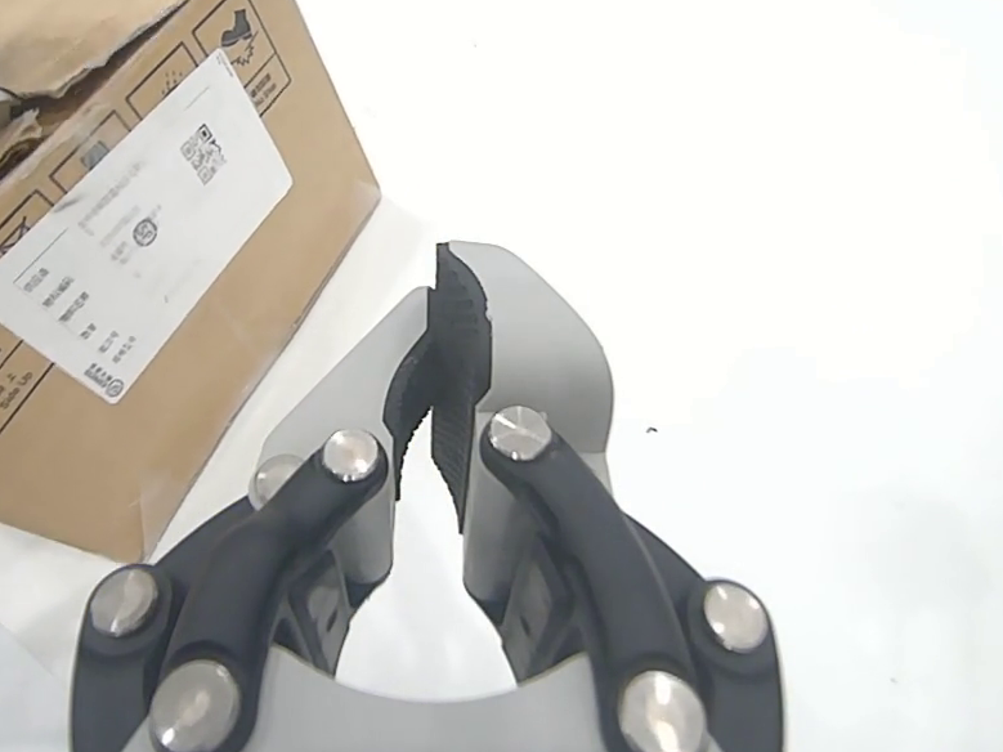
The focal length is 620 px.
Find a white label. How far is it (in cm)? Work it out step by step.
Position in the image: (108, 274)
Endpoints: (38, 351), (261, 122)
Size in the image = √((261 - 38)² + (351 - 122)²) = 320 px
Physical size ≈ 12.7 cm
Distance from the camera = focal length · physical size / size in the image = 620 · 12.7 / 320 = 24.6 cm
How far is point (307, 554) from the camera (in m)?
0.074
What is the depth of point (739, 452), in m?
0.246
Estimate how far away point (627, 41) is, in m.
0.403
